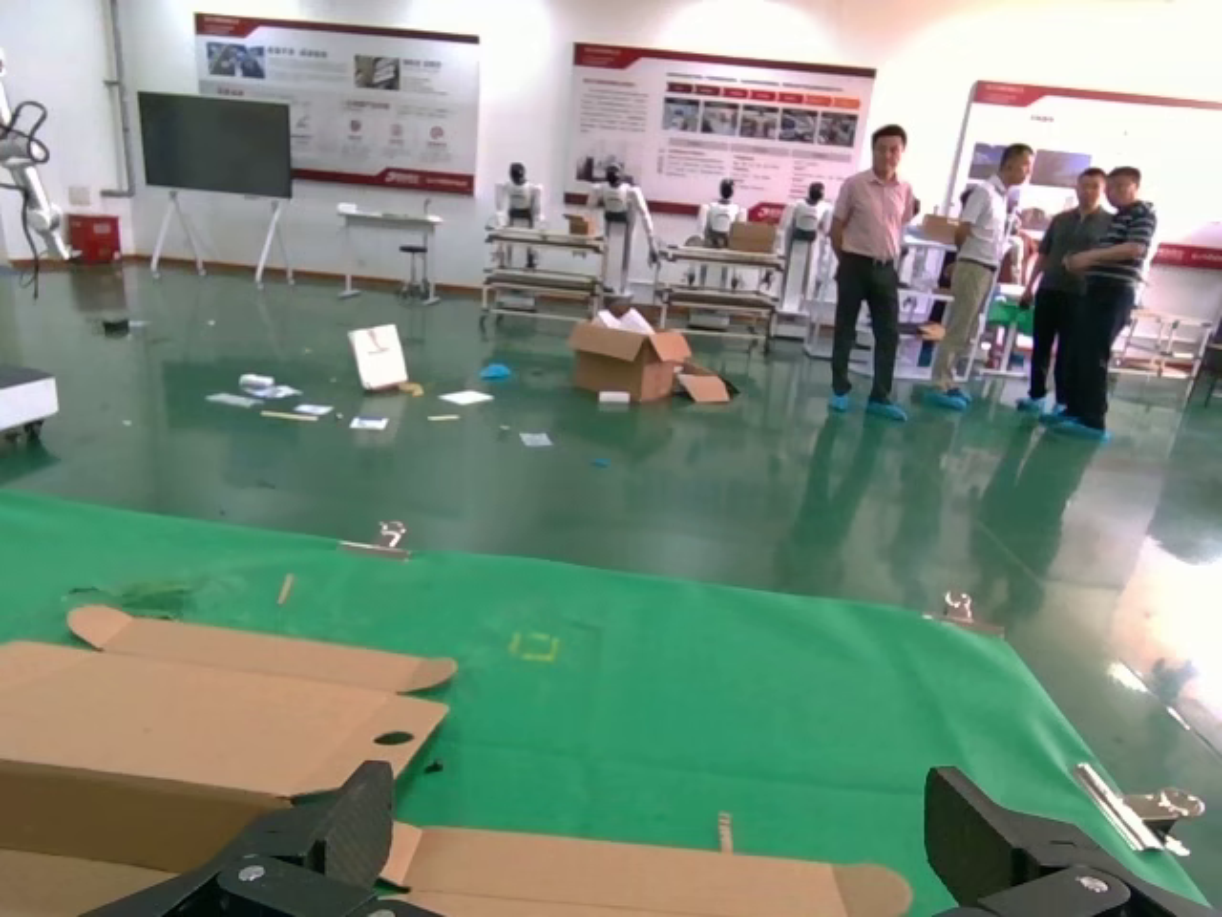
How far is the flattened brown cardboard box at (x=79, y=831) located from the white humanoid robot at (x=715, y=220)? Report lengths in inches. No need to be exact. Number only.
240
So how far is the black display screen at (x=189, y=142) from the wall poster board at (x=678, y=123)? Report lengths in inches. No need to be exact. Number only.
155
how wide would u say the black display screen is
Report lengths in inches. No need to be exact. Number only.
27
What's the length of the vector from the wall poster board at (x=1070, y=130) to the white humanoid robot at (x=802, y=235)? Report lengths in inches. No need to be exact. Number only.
76
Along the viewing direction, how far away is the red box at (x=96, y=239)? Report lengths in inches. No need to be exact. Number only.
238
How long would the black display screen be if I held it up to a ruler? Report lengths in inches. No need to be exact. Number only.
45
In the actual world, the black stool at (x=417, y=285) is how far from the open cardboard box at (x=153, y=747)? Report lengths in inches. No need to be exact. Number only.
248
